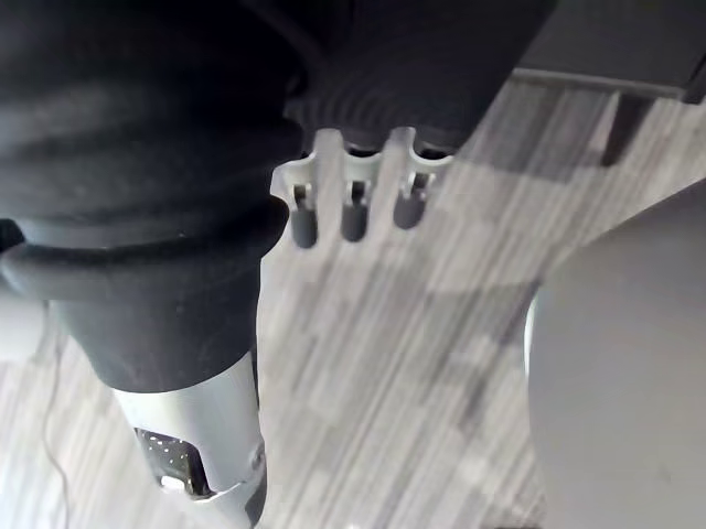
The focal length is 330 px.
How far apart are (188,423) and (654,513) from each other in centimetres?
15.8

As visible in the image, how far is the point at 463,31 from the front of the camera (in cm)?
6.1

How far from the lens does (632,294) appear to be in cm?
12.6

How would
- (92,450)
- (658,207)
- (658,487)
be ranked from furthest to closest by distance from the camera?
(92,450), (658,207), (658,487)

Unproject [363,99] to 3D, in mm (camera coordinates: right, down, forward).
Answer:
(4, -36, 67)

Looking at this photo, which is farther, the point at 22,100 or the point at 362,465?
the point at 362,465

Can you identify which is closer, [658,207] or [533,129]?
[658,207]

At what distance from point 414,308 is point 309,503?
1.441 ft

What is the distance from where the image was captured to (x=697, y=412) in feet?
0.342

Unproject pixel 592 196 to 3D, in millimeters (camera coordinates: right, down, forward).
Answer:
(364, -117, 485)

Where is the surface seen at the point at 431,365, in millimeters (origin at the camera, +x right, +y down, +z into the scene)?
(151, 154, 571)

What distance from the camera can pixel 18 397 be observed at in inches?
48.73

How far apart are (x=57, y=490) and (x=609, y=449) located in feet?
4.841

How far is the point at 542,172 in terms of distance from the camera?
518 millimetres

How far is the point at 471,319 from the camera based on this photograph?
0.548 m

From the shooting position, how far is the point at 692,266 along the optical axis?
4.53 inches

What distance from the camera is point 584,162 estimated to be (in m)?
0.494

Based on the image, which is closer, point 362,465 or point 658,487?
point 658,487

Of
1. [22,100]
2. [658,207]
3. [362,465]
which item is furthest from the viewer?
[362,465]

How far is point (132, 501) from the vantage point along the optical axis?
2.794 feet

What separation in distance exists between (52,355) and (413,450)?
129.1cm

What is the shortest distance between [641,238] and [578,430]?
0.081 m
